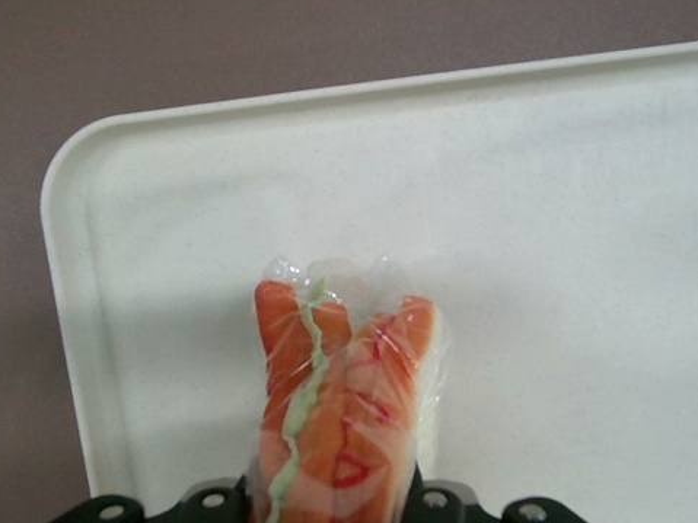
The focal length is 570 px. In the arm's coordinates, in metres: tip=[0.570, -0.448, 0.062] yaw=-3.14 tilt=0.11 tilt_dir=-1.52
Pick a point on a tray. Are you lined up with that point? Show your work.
Tray: at (644, 281)
Spot straight below the gripper: (355, 399)
Error right in the image ≈ 0.113 m
Error up in the image ≈ 0.045 m
Image right, in the arm's axes = (cos(yaw), sin(yaw)) = (cos(-3.14), sin(-3.14)) = (-1.000, -0.002)
Image up, in the arm's axes = (-sin(yaw), cos(yaw)) = (0.002, -1.000)
Move = error right * image right + error up * image up = 0.113 * (-1.000, -0.002) + 0.045 * (0.002, -1.000) = (-0.113, -0.045) m
New position = tip + move = (0.570, -0.448) + (-0.113, -0.045) = (0.457, -0.493) m
Distance to move = sqrt((-0.113)^2 + (-0.045)^2) = 0.122 m
Lined up (within 0.02 m)? 0.122 >= 0.02, so no
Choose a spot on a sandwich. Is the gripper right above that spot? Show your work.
Sandwich: at (338, 429)
Spot straight below the gripper: (355, 399)
Error right in the image ≈ 0.003 m
Error up in the image ≈ 0.023 m (as if seen from straight overhead; perspective puts the point's pixel below the landing spot)
Image right, in the arm's axes = (cos(yaw), sin(yaw)) = (cos(-3.14), sin(-3.14)) = (-1.000, -0.002)
Image up, in the arm's axes = (-sin(yaw), cos(yaw)) = (0.002, -1.000)
Move = error right * image right + error up * image up = 0.003 * (-1.000, -0.002) + 0.023 * (0.002, -1.000) = (-0.003, -0.023) m
New position = tip + move = (0.570, -0.448) + (-0.003, -0.023) = (0.567, -0.471) m
Distance to move = sqrt((-0.003)^2 + (-0.023)^2) = 0.023 m
Lined up (within 0.02 m)? 0.023 >= 0.02, so no
